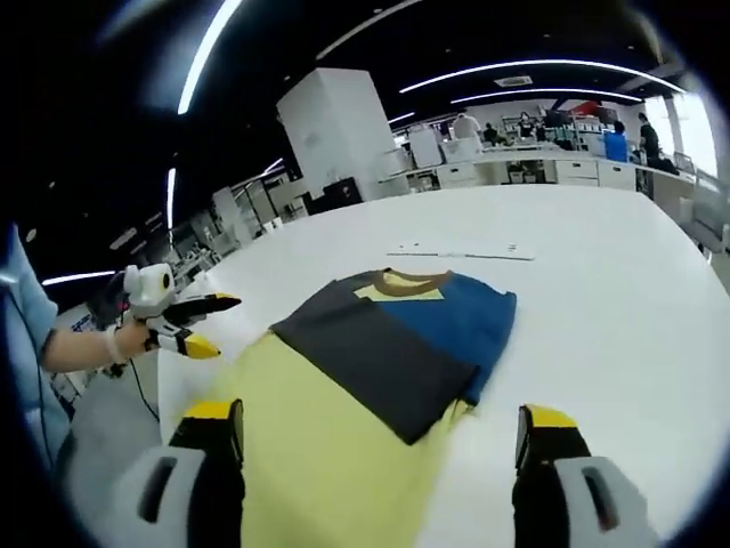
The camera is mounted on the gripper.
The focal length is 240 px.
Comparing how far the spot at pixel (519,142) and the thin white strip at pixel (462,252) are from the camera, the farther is the spot at pixel (519,142).
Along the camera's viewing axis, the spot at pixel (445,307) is 289 millimeters out.
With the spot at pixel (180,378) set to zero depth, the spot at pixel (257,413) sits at -110 millimeters.
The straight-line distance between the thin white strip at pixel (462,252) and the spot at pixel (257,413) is 403 millimeters.
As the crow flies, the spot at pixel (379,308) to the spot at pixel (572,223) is 446 millimeters.
